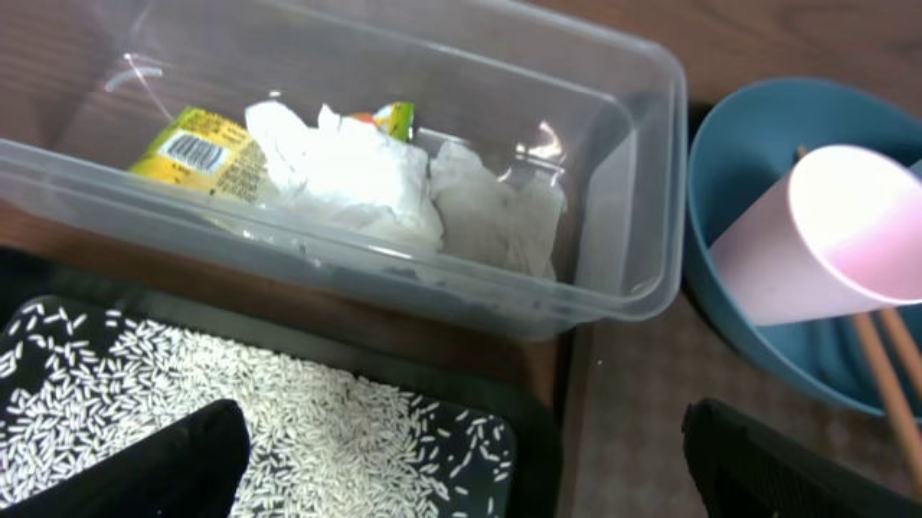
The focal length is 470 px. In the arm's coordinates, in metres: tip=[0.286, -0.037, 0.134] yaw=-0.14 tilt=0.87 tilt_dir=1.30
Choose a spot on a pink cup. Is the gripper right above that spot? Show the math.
Pink cup: pixel (817, 253)
Spot straight below the gripper: (414, 442)
Offset right in the image: about 0.156 m
Offset up in the image: about 0.071 m
Image right, in the arm's axes = (cos(yaw), sin(yaw)) = (cos(-0.14), sin(-0.14)) = (0.990, -0.140)
Image up, in the arm's axes = (-sin(yaw), cos(yaw)) = (0.140, 0.990)
Move = offset right * image right + offset up * image up = 0.156 * (0.990, -0.140) + 0.071 * (0.140, 0.990) = (0.164, 0.048) m
New position = tip + move = (0.286, -0.037) + (0.164, 0.048) = (0.450, 0.011) m
Distance to move = sqrt(0.164^2 + 0.048^2) = 0.171 m
Lined up (within 0.02 m)? 0.171 >= 0.02, so no
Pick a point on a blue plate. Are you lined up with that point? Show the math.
Blue plate: pixel (785, 114)
Spot straight below the gripper: (414, 442)
Offset right in the image: about 0.226 m
Offset up in the image: about 0.200 m
Image right, in the arm's axes = (cos(yaw), sin(yaw)) = (cos(-0.14), sin(-0.14)) = (0.990, -0.140)
Image up, in the arm's axes = (-sin(yaw), cos(yaw)) = (0.140, 0.990)
Move = offset right * image right + offset up * image up = 0.226 * (0.990, -0.140) + 0.200 * (0.140, 0.990) = (0.252, 0.166) m
New position = tip + move = (0.286, -0.037) + (0.252, 0.166) = (0.538, 0.129) m
Distance to move = sqrt(0.252^2 + 0.166^2) = 0.302 m
Lined up (within 0.02 m)? 0.302 >= 0.02, so no
